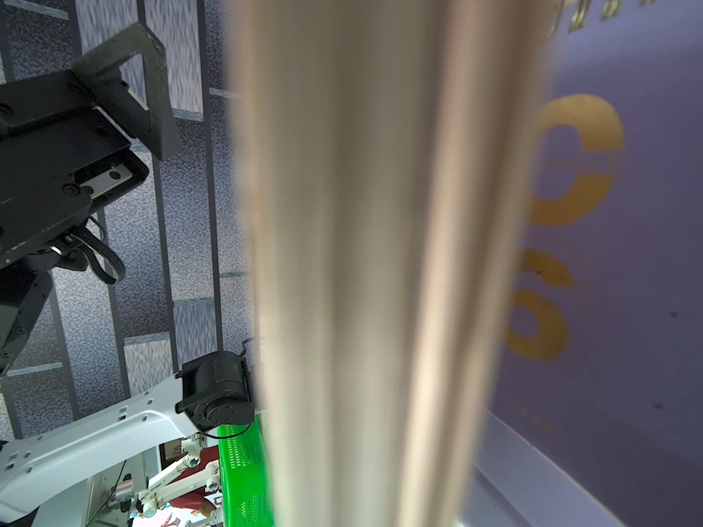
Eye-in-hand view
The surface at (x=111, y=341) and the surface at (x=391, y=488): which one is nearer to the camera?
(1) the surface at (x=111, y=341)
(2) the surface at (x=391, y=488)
2

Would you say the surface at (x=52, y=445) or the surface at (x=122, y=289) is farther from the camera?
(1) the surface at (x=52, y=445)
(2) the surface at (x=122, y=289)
2

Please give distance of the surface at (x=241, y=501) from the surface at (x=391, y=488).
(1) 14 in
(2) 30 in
2

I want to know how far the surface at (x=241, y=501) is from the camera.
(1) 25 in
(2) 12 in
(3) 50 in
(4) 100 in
1

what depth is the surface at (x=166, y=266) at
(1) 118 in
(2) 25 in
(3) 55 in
2

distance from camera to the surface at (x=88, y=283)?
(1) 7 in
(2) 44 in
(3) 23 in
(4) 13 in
3

